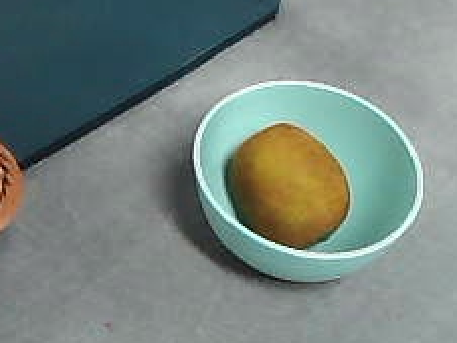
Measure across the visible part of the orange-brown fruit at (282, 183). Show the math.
True size ≈ 6.8 cm
Opposite edges: (242, 143), (332, 233)
Apparent size = √((332 - 242)² + (233 - 143)²) = 127 px
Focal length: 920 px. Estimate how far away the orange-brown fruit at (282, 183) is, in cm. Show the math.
Distance from the camera = focal length × true size / apparent size = 920 × 6.8 / 127 = 49.3 cm
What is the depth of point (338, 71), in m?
0.604
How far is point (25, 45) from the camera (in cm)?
56.7
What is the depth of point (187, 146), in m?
0.540
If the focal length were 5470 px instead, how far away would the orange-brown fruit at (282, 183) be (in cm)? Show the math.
Distance from the camera = focal length × true size / apparent size = 5470 × 6.8 / 127 = 292.9 cm
